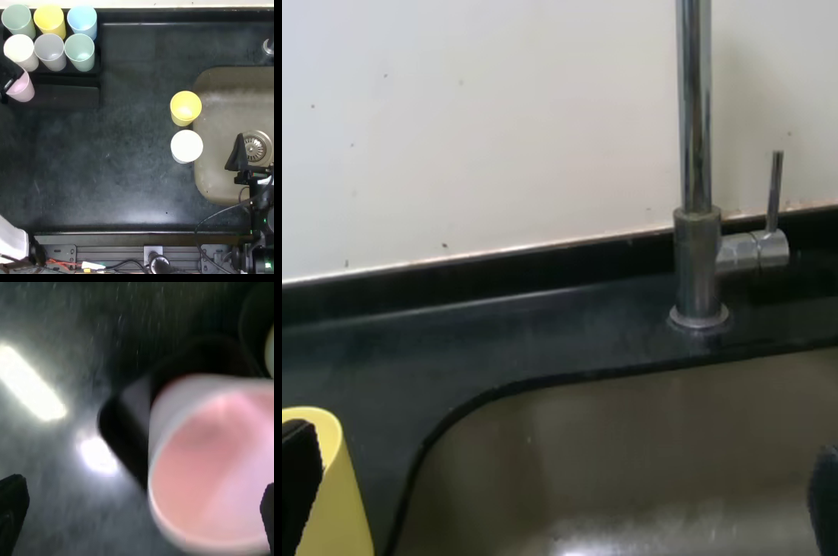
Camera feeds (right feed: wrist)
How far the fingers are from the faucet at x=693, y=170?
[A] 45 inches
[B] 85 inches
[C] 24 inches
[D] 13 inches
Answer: [D]
